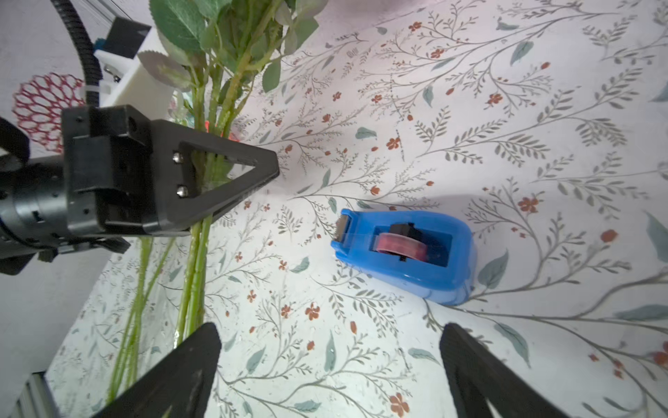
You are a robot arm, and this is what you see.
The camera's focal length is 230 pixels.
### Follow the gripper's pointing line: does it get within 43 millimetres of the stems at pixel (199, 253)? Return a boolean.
false

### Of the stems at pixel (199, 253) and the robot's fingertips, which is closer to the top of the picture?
The stems at pixel (199, 253) is nearer the top of the picture than the robot's fingertips.

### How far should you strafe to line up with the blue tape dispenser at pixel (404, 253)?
53 millimetres to the right, more or less.

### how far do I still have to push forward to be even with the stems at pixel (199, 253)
Around 62 millimetres forward.

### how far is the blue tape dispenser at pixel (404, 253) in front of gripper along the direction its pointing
77 millimetres in the pointing direction.

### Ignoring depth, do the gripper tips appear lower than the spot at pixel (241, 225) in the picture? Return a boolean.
True.

